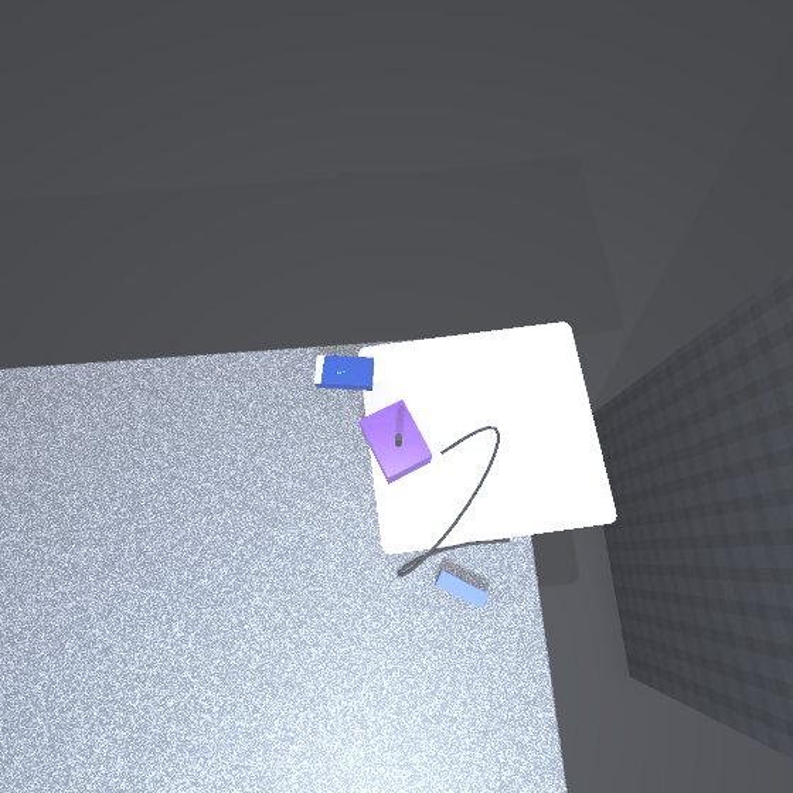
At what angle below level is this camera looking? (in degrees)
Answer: 74
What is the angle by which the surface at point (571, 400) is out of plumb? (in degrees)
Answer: 90
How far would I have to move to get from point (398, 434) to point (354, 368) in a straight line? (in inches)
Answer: 5.6
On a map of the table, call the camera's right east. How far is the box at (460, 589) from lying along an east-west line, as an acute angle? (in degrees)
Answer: 26
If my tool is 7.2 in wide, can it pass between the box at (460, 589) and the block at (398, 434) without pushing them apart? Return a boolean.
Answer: false
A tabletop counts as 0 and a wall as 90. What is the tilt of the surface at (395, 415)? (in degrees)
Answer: 0
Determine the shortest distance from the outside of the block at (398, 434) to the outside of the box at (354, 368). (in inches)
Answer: 1.7
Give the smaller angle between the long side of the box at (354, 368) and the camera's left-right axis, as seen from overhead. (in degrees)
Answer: 3
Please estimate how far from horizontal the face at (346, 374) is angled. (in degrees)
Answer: 0
